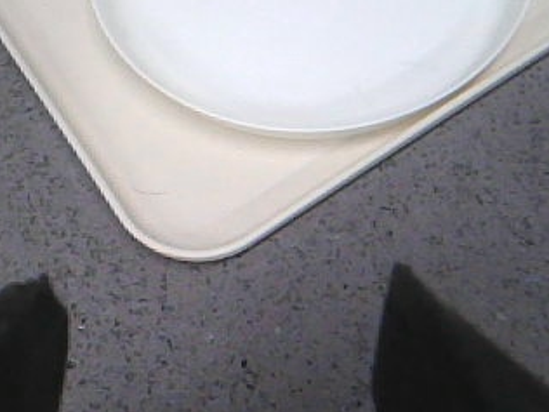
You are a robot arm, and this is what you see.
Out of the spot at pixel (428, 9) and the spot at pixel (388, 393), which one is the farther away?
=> spot at pixel (428, 9)
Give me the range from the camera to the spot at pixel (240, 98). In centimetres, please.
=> 33.4
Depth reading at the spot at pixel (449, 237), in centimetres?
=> 31.5
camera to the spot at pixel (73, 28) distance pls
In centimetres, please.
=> 35.4
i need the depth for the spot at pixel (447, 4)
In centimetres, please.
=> 35.2
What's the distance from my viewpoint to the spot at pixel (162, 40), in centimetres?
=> 34.7
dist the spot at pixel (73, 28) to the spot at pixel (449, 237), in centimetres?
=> 17.6
